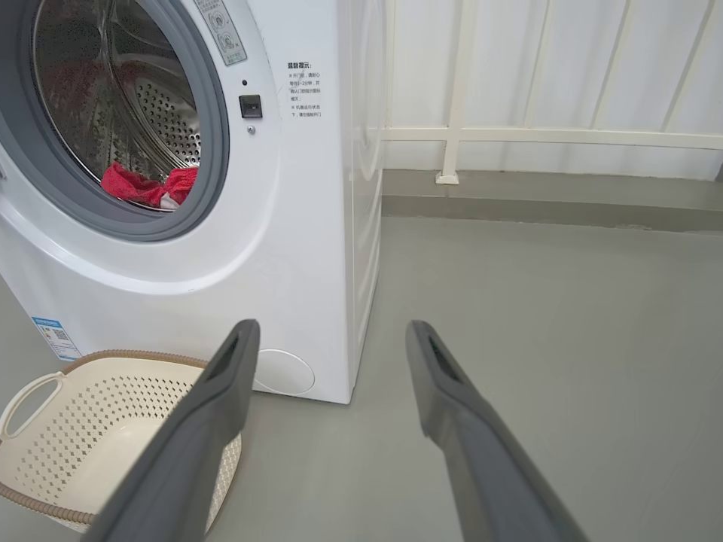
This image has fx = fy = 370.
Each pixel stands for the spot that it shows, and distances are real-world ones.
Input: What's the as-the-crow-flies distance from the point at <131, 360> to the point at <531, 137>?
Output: roughly 1.081 metres
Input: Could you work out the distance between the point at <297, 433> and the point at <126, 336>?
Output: roughly 0.309 metres
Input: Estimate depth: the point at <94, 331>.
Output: roughly 0.556 metres
